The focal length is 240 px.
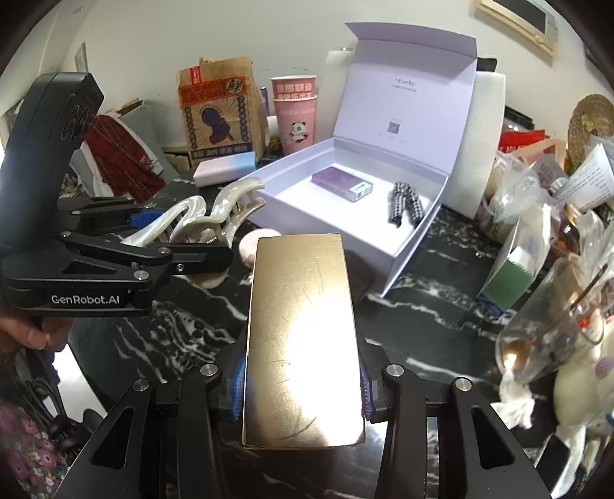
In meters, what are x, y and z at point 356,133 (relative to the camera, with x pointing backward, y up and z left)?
(-0.369, 0.228, -0.095)

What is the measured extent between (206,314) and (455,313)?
0.264 m

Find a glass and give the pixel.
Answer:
(545, 319)

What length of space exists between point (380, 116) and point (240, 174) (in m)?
0.268

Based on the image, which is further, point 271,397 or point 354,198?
point 354,198

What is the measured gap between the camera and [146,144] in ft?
2.583

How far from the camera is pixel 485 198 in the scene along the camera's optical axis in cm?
27.0

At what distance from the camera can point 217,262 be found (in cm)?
13.9

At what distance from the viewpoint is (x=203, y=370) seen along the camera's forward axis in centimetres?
7.3

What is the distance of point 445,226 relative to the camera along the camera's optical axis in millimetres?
306

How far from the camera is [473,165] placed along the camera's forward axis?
0.867 feet

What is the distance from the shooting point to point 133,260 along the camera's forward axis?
0.306 ft

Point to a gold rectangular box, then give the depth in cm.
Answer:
(303, 338), 9.2 cm

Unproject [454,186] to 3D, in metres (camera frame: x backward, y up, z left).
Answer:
(-0.301, 0.118, -0.238)

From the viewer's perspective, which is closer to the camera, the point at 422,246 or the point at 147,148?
the point at 422,246

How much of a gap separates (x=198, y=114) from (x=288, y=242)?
0.431 meters

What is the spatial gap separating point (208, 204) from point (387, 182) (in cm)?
31.2

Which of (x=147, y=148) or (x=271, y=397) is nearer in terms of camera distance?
(x=271, y=397)

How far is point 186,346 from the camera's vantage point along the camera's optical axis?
7.93 inches
